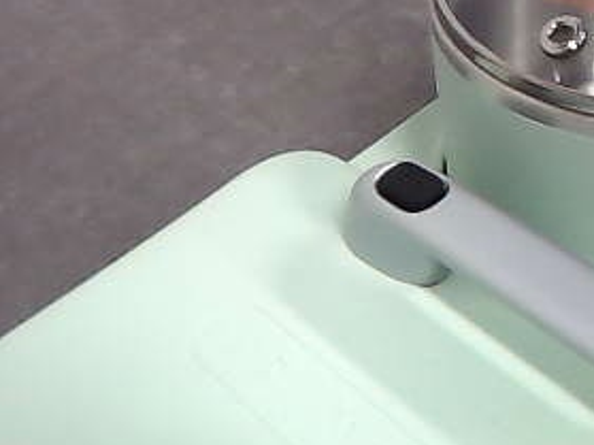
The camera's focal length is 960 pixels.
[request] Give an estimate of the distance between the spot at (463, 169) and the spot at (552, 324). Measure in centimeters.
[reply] Just about 11.1 centimetres.
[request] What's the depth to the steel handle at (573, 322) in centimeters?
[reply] I'd say 24.6 centimetres.
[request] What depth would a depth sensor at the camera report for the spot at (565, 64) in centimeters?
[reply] The camera is 30.8 centimetres from the spot at (565, 64).
